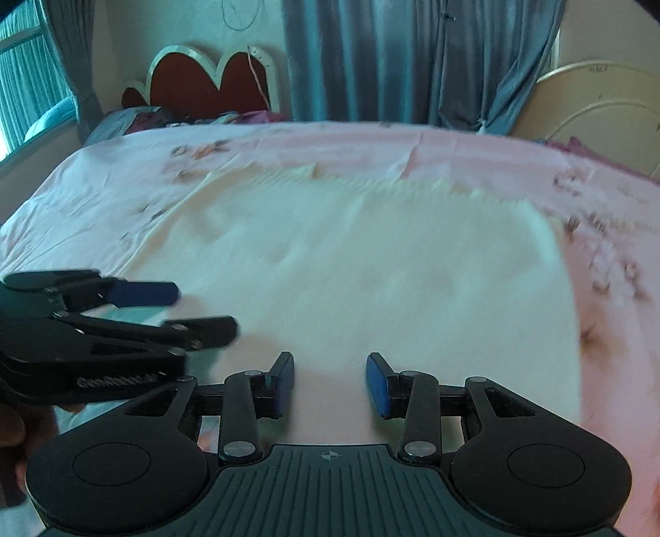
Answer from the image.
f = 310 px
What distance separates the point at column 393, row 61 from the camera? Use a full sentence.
Seen from the camera, the point at column 393, row 61 lies at a depth of 117.1 cm.

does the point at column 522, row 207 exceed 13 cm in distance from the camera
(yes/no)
yes

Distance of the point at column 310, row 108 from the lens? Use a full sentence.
The estimated depth of the point at column 310, row 108 from the camera is 147.3 cm.

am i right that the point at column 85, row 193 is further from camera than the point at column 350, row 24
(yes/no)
no

